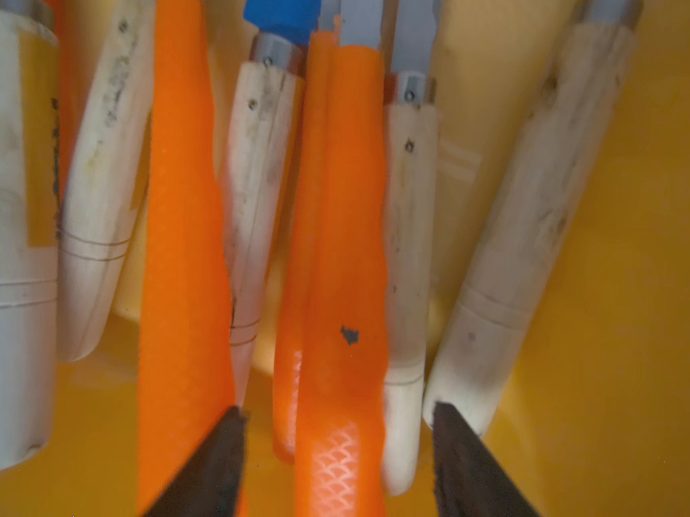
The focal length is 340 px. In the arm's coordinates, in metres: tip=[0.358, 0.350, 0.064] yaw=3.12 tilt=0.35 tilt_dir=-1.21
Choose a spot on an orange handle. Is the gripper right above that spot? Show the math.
Orange handle: pixel (338, 253)
Where the gripper would land: (321, 409)
Error right in the picture ≈ 0.003 m
Error up in the picture ≈ 0.042 m
Picture right, in the arm's axes = (cos(yaw), sin(yaw)) = (cos(3.12), sin(3.12)) = (-1.000, 0.022)
Picture up, in the arm's axes = (-sin(yaw), cos(yaw)) = (-0.022, -1.000)
Move = error right * picture right + error up * picture up = 0.003 * (-1.000, 0.022) + 0.042 * (-0.022, -1.000) = (-0.004, -0.042) m
New position = tip + move = (0.358, 0.350) + (-0.004, -0.042) = (0.354, 0.308) m
Length of the move = sqrt((-0.004)^2 + (-0.042)^2) = 0.042 m
Lined up (within 0.02 m)? 0.042 >= 0.02, so no
